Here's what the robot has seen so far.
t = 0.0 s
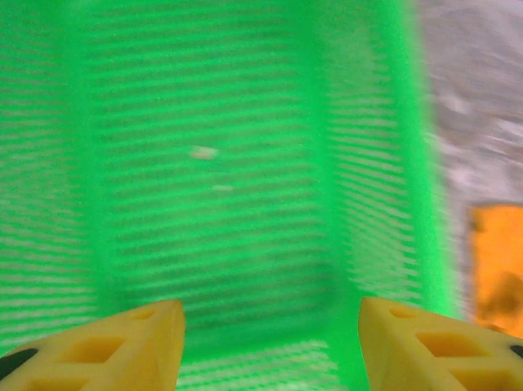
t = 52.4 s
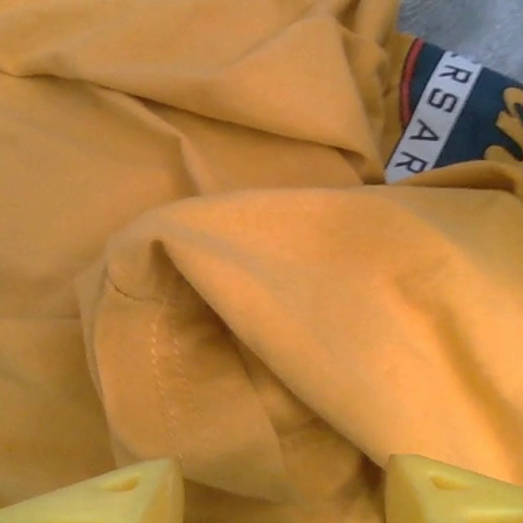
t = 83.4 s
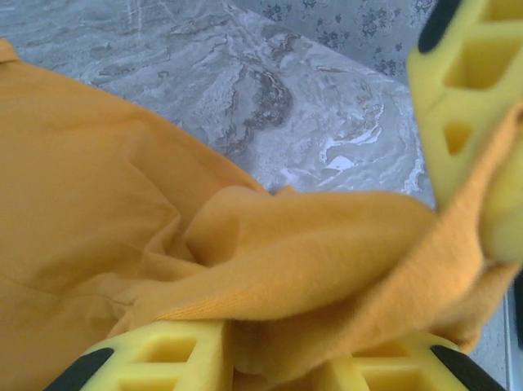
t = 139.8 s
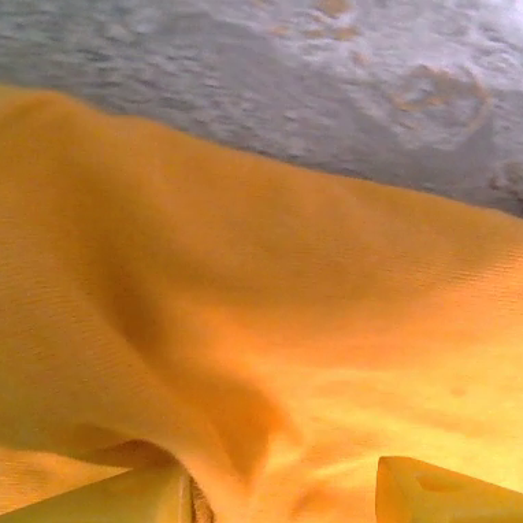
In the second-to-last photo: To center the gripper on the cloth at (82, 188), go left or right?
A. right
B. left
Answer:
B
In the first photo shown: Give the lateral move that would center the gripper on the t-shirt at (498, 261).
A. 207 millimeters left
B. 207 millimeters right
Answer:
B
